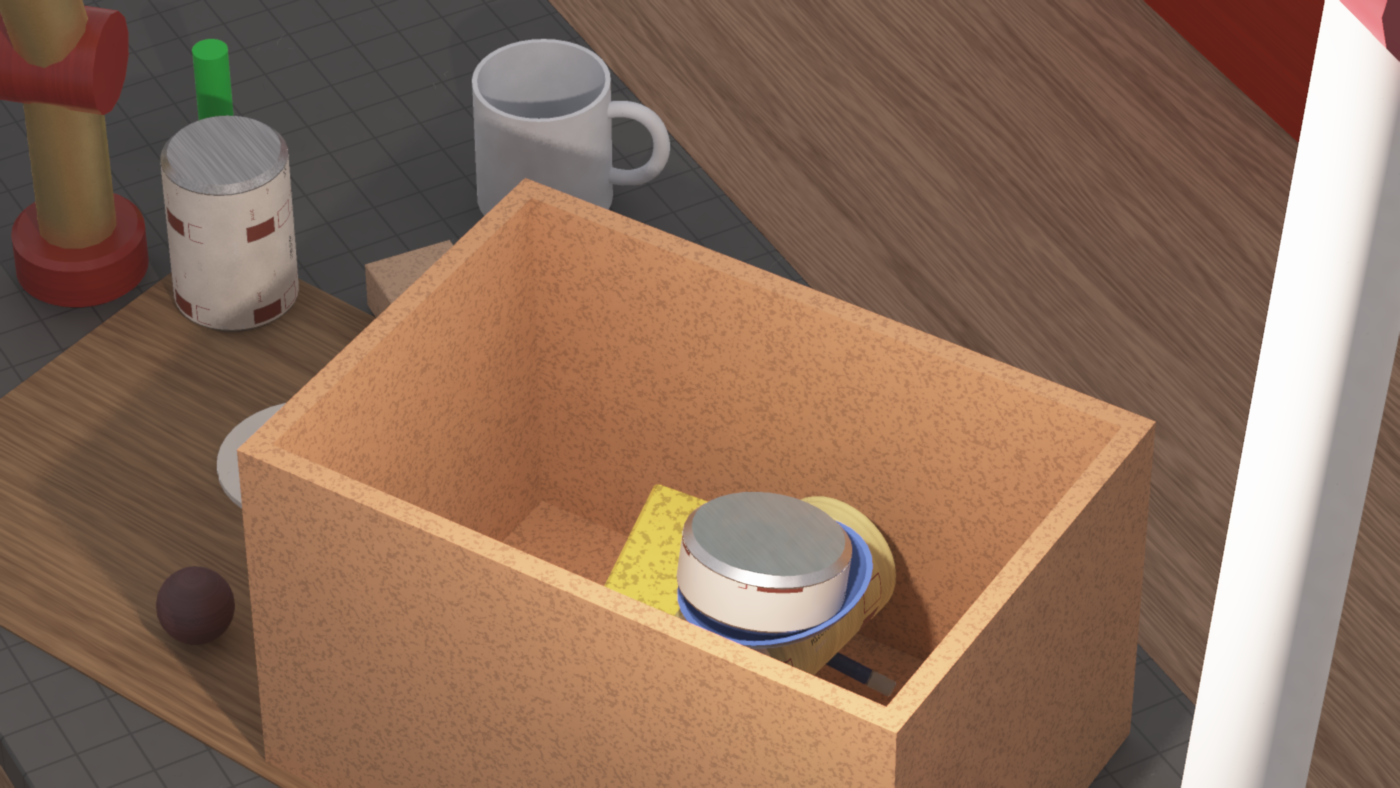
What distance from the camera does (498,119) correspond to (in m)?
2.683

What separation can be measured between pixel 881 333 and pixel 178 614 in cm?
42.0

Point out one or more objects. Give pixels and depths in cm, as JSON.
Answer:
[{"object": "can", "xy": [230, 223], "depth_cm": 260.4}, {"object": "mug", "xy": [553, 124], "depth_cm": 267.7}]

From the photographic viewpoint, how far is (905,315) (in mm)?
3746

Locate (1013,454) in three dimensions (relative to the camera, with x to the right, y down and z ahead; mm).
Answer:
(161, 31, 2313)

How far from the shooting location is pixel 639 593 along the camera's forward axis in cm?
235.6

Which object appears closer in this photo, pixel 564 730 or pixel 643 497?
pixel 564 730

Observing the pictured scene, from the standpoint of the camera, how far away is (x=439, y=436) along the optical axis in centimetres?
240.6

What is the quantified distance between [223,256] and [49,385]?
12.7 centimetres

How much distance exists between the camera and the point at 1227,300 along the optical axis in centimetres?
375.9

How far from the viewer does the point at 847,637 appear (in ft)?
7.659

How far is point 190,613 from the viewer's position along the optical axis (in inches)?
95.68

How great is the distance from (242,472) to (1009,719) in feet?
1.319

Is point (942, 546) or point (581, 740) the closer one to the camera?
point (581, 740)

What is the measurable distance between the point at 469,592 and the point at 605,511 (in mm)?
315

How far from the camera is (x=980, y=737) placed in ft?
7.214

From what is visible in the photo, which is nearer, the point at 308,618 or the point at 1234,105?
the point at 308,618

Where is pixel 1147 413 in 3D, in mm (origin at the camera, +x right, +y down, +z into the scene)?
(363, 16, 3650)
